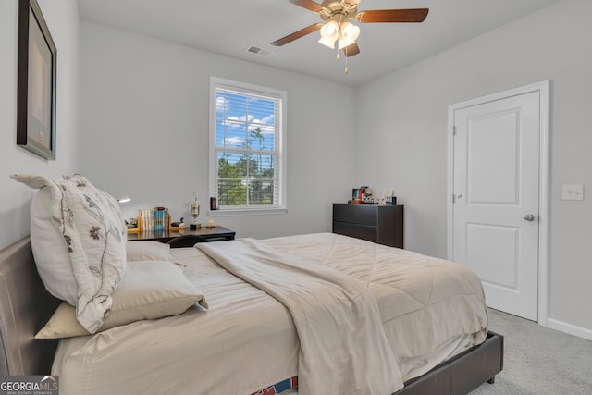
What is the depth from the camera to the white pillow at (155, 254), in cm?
172.4
